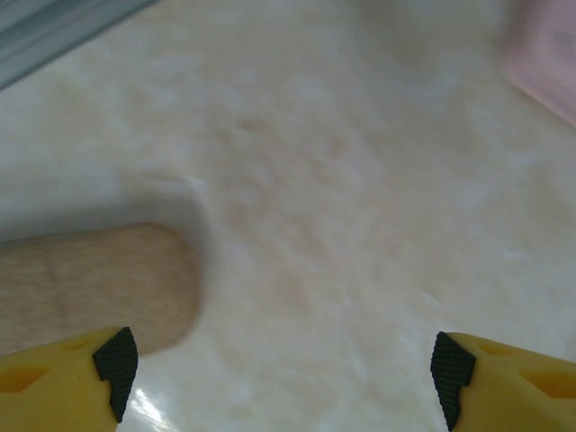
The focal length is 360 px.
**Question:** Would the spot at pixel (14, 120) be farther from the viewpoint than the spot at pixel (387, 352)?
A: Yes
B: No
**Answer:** B

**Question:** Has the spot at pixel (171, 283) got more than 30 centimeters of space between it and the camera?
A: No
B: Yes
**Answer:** A

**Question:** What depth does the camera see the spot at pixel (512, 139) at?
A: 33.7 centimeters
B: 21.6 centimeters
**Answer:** B

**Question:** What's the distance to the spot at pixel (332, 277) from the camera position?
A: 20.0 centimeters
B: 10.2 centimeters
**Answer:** A

